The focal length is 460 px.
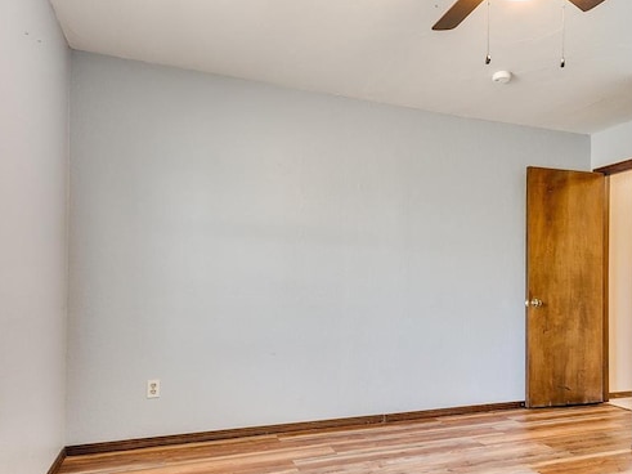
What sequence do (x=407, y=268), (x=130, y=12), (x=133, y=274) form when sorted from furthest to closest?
(x=407, y=268) > (x=133, y=274) > (x=130, y=12)

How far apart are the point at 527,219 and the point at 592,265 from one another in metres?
0.74

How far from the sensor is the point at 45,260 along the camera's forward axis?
237cm

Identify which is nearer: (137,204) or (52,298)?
(52,298)

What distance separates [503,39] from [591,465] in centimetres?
245

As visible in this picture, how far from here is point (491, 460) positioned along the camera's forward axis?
2583 millimetres

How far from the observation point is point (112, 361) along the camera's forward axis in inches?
112

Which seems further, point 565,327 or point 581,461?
point 565,327

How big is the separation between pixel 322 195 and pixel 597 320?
2.66m

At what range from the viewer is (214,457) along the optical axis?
2.71 meters

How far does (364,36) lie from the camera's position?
8.52ft

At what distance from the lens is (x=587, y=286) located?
12.6 ft

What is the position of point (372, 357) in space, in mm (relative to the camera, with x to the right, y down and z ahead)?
(424, 895, 3370)

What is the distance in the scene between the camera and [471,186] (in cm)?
374

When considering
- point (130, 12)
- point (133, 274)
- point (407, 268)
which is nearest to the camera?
point (130, 12)

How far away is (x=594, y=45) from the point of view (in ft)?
8.45

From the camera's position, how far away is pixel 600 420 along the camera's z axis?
3.33m

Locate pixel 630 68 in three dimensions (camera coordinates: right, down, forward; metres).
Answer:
(1.96, -1.05, 2.84)

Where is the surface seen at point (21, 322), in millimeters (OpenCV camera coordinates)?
(-1200, 355, 1967)

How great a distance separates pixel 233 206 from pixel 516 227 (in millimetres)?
2345

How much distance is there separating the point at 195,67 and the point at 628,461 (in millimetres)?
3568

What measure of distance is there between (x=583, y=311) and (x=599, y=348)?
1.22 ft

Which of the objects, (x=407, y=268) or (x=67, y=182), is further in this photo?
(x=407, y=268)
